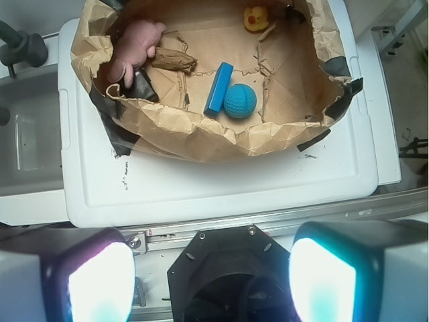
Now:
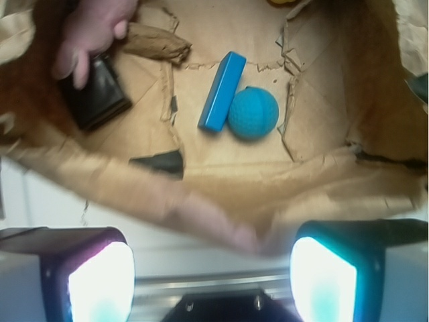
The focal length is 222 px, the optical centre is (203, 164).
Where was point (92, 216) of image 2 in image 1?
[131, 178]
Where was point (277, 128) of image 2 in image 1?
[257, 112]
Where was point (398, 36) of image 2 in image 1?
[314, 41]
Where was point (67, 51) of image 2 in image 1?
[118, 65]
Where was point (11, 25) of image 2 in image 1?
[98, 43]
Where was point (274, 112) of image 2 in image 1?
[253, 98]
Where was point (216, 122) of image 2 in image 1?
[216, 106]
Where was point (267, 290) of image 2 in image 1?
[258, 224]
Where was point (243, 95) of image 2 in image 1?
[232, 88]
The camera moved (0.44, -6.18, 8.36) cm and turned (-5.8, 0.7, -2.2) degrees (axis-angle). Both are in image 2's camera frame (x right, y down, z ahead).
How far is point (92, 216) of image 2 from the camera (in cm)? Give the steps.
Match in image 1: (131, 178)
Lens distortion: small
Corrected for the turn = (131, 178) rotated by (5.8, -0.7, 2.2) degrees = (128, 153)
Parallax in y = 153 − 216 = -63 px
Pixels from centre = 153 − 164 = -11 px
Depth = (focal length × move down − pixels from centre × move ahead) / parallax = (222 × (-6.18) − (-11) × 8.36) / (-63) = (-1371.96 − (-91.96)) / (-63) = -1280 / (-63) = 20.3 cm
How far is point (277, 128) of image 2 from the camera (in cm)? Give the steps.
Match in image 1: (257, 112)
Lens distortion: small
Corrected for the turn = (257, 112) rotated by (5.8, -0.7, 2.2) degrees = (258, 90)
Parallax in y = 90 − 128 = -38 px
Pixels from centre = 90 − 164 = -74 px
Depth = (focal length × move down − pixels from centre × move ahead) / parallax = (222 × (-6.18) − (-74) × 8.36) / (-38) = (-1371.96 − (-618.64)) / (-38) = -753.32 / (-38) = 19.8 cm
